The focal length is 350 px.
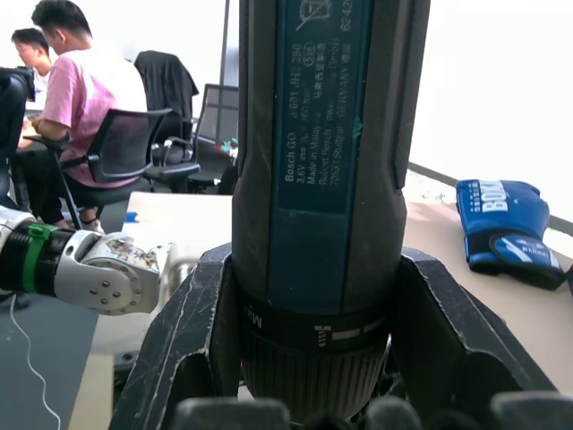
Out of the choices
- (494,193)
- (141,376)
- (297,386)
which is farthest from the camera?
(494,193)

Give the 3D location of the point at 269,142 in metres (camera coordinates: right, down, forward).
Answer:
(-0.003, -0.012, 0.064)

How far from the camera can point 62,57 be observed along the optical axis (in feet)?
4.39

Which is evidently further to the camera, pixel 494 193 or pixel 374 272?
pixel 494 193

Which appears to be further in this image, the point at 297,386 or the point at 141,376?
the point at 297,386

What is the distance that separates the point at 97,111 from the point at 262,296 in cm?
161.9

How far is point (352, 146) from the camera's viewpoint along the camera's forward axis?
0.202ft

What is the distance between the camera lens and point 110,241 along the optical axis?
0.28 m

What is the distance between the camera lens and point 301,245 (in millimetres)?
67

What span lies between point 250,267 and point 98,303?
0.25 meters

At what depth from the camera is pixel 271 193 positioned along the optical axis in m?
0.07

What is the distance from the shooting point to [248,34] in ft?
0.20

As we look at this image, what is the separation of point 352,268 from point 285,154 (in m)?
0.03

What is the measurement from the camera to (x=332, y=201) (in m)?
0.06

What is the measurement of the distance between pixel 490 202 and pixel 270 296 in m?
0.67

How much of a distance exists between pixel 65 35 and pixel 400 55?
1.78 m

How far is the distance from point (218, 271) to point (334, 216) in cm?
2.8

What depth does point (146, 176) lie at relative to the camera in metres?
1.15

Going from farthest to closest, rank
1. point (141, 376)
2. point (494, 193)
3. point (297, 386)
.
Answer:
point (494, 193), point (297, 386), point (141, 376)

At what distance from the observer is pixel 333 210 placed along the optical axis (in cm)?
6.4

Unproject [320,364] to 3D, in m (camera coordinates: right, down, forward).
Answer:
(0.007, 0.032, 0.075)

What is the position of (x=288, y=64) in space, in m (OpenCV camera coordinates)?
(0.000, -0.025, 0.060)
